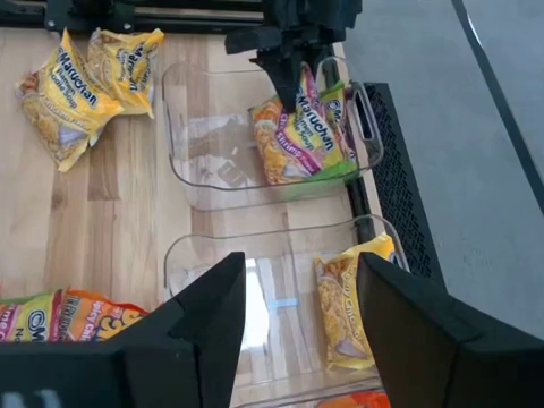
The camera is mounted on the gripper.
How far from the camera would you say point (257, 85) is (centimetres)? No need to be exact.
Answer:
58
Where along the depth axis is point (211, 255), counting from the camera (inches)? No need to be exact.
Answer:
19
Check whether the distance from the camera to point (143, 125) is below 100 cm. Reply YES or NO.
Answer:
YES.
